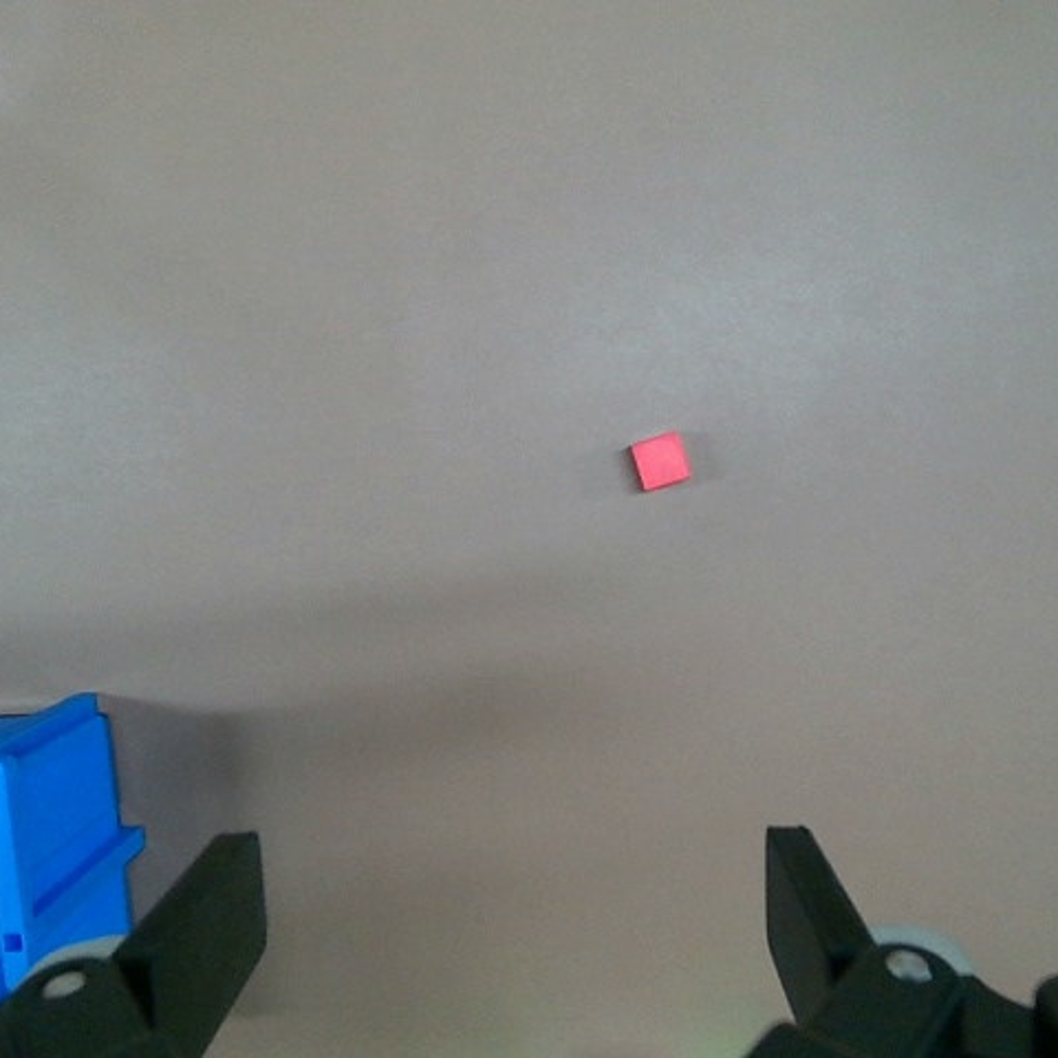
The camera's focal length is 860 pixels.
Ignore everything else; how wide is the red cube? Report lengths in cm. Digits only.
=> 4.0
